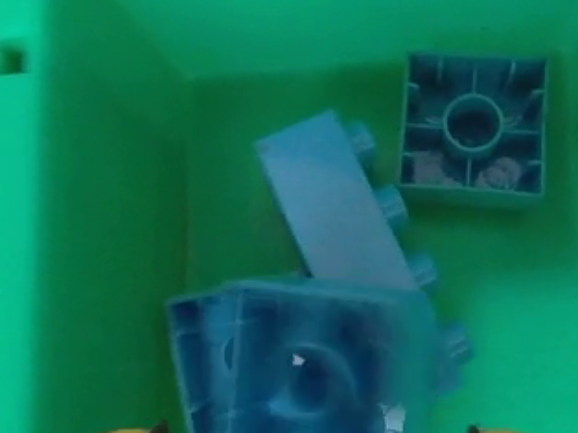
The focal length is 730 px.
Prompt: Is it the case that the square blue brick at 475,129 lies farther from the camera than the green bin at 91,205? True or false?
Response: True.

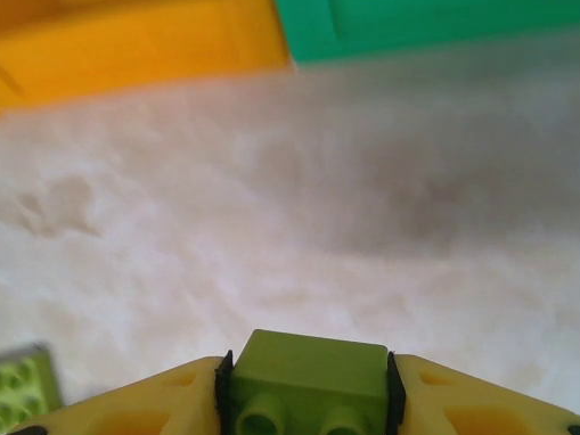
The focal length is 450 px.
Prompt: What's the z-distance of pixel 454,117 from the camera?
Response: Approx. 0.160 m.

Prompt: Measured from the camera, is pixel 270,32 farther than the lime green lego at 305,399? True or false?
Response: True.

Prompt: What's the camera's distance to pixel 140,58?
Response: Approx. 0.153 m.

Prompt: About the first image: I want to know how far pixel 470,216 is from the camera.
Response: Approx. 0.180 m.

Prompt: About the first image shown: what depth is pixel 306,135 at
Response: Approx. 0.157 m.

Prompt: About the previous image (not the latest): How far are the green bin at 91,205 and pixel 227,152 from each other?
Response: Approx. 0.064 m.

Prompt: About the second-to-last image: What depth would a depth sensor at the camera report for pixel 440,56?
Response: Approx. 0.165 m.

